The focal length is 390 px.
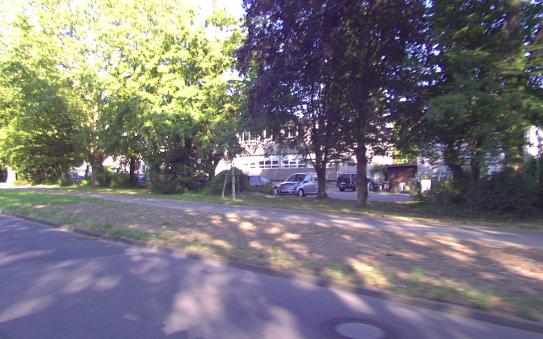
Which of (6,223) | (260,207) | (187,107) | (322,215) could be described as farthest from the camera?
(187,107)

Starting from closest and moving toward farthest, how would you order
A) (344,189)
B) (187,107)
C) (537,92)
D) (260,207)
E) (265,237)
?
(265,237), (537,92), (260,207), (187,107), (344,189)

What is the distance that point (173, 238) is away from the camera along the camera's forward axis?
10.8 m

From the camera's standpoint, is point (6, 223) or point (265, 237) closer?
point (265, 237)

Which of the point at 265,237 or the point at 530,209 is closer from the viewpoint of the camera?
the point at 265,237

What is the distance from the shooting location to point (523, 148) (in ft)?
37.9

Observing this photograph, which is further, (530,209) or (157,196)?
(157,196)

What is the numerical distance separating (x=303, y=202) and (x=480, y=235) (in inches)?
536

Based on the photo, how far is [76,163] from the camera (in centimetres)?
4864

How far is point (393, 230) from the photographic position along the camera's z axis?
12.9 m

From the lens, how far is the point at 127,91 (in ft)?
100

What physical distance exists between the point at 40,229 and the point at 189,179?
17.4 meters

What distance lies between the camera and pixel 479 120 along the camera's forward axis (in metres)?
14.3

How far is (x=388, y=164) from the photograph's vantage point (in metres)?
20.2

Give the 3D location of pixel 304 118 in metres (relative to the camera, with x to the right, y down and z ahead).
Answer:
(1.64, -2.50, 20.09)

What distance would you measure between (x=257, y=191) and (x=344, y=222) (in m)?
11.0

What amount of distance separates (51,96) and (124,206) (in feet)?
28.9

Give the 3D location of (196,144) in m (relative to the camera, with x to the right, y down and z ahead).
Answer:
(-5.62, -1.79, 28.93)

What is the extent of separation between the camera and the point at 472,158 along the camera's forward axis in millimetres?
14528

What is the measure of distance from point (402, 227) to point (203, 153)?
57.1 feet

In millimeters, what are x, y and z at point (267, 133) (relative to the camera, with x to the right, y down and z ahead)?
(-202, -1500, 16991)

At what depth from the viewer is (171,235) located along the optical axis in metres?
11.4

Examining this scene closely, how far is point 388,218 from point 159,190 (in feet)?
53.0
